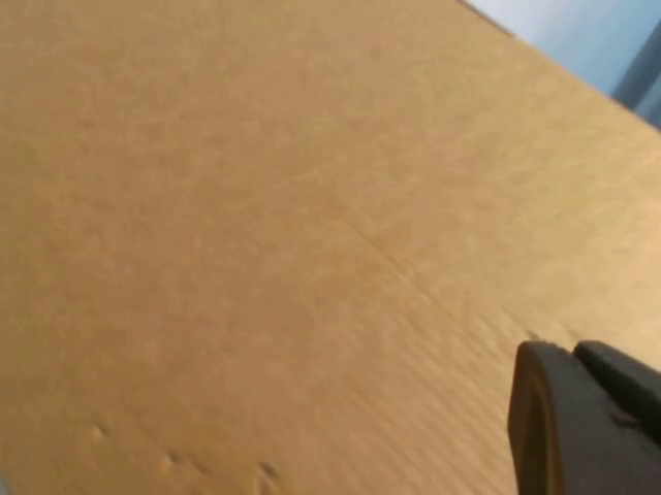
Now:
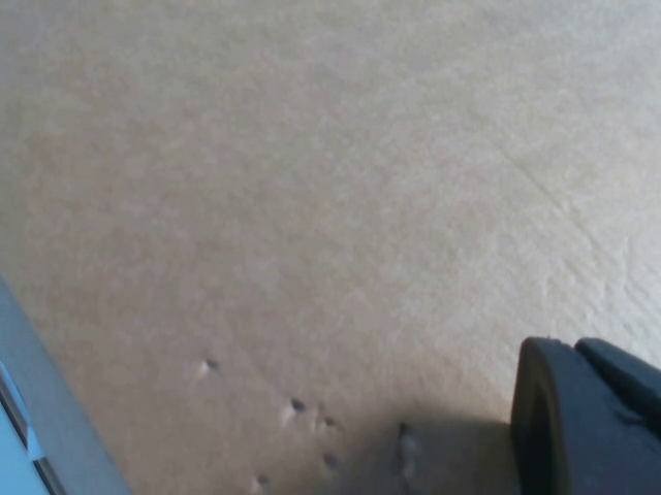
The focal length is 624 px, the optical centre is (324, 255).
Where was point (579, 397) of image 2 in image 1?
on the gripper
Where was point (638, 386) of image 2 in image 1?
on the gripper
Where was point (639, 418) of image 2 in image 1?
on the gripper
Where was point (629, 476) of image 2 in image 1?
on the gripper
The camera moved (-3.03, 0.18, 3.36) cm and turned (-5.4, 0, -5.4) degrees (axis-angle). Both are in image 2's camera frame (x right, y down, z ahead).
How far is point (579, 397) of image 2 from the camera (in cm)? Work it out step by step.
In image 1: it moves with the camera, so can't triangulate
Estimated depth ≈ 9.3 cm
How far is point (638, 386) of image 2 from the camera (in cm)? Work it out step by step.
In image 1: it moves with the camera, so can't triangulate
Estimated depth ≈ 9.6 cm
